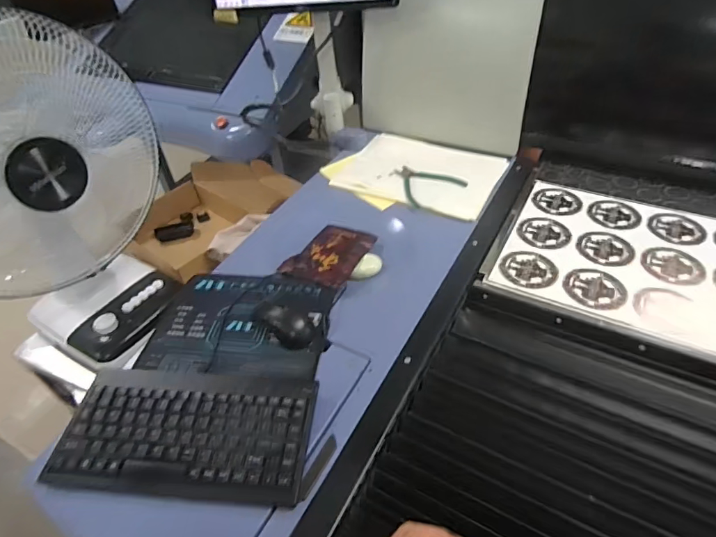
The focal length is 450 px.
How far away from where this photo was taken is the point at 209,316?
0.695 metres

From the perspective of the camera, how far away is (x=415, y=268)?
772mm

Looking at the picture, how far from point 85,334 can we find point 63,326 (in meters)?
0.068

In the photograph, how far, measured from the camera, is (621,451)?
542mm

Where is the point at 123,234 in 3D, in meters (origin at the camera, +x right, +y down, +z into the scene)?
(-0.521, -0.075, 1.011)

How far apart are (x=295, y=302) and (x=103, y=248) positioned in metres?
0.543

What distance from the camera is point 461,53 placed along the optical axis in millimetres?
977

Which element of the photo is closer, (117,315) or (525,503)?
(525,503)

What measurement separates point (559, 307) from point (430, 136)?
54.5 centimetres

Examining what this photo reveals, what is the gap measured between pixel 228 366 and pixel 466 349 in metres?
0.330

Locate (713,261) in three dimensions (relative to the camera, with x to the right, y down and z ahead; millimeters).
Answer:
(561, -11, 712)

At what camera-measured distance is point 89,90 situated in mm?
868

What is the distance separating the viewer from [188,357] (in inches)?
24.99

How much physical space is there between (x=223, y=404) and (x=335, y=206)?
456 mm

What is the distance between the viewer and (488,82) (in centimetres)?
97.4

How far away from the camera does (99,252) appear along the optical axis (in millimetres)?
972

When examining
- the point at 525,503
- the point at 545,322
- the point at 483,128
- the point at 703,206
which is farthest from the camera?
the point at 483,128

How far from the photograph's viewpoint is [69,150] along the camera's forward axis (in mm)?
783

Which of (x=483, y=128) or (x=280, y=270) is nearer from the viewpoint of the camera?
(x=280, y=270)

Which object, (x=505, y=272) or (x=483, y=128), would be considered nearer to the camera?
(x=505, y=272)

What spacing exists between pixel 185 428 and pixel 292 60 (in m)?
1.531

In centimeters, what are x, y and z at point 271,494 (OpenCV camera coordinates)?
(-9.3, 24.2, 48.6)

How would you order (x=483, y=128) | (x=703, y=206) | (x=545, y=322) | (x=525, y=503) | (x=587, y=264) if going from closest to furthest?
(x=525, y=503), (x=545, y=322), (x=587, y=264), (x=703, y=206), (x=483, y=128)
